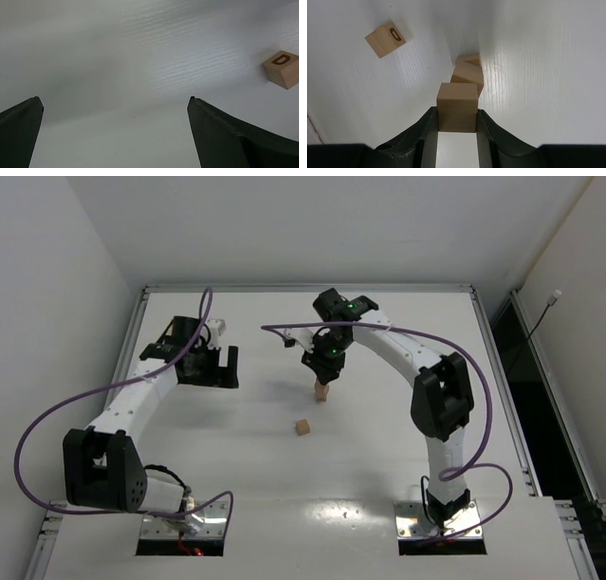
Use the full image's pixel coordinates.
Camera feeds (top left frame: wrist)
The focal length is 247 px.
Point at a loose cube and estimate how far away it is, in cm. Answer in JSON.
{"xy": [284, 69], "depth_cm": 27.4}
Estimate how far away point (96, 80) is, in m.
0.268
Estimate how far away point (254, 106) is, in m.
0.319
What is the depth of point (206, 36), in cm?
27.4
